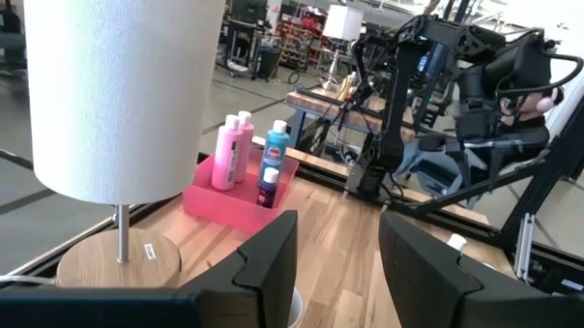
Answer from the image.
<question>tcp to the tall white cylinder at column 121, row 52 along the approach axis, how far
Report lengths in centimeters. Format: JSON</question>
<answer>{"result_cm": 16.8}</answer>
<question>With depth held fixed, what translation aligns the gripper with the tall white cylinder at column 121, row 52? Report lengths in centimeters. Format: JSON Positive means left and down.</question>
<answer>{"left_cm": 16.1, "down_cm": -6.4}</answer>
